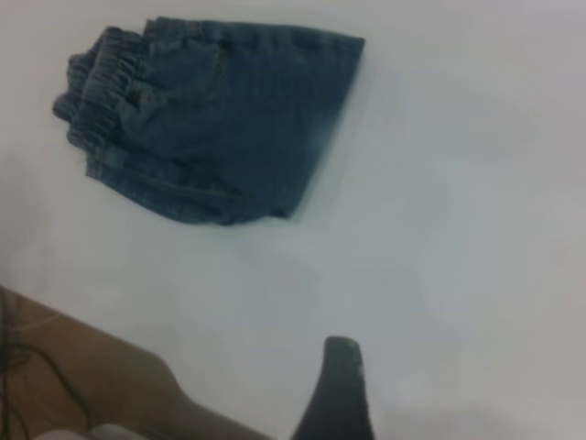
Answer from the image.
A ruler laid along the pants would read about 30.7 centimeters.
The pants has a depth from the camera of 57.3 centimeters.
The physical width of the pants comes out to 21.8 centimeters.
